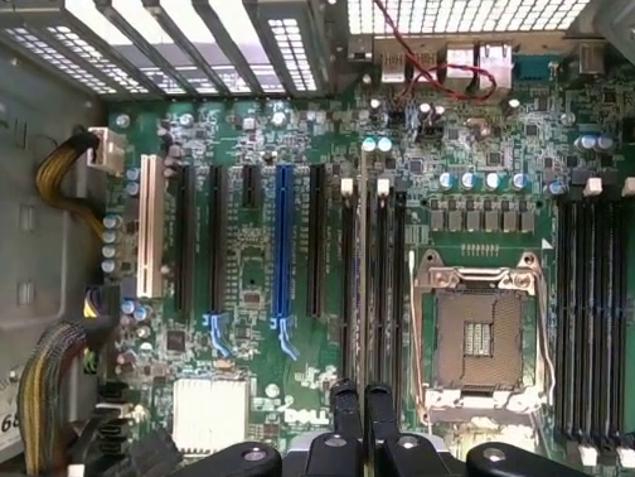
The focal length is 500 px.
Q1. please estimate depth for the spot at (x=219, y=173)
1. 59.1 centimetres
2. 116.5 centimetres
3. 30.0 centimetres
4. 15.2 centimetres
A1. 3

Q2. Tell me how far into the scene the spot at (x=620, y=207) sits, measured from the camera.
1. 28.0 centimetres
2. 15.9 centimetres
A2. 1

Q3. How far is the spot at (x=132, y=215) from me, looking through this camera?
1. 111.4 centimetres
2. 31.3 centimetres
3. 16.6 centimetres
4. 59.0 centimetres
A3. 2

Q4. Work out how far the spot at (x=536, y=183) is from the camera's viewpoint.
1. 29.1 centimetres
2. 91.7 centimetres
3. 51.6 centimetres
A4. 1

Q5. The spot at (x=211, y=259) — depth?
1. 19.7 centimetres
2. 13.0 centimetres
3. 29.9 centimetres
A5. 3

Q6. What's the straight distance from the spot at (x=132, y=215) over to the spot at (x=620, y=207)?
1. 48.1 centimetres
2. 29.0 centimetres
3. 17.5 centimetres
4. 79.8 centimetres
A6. 2

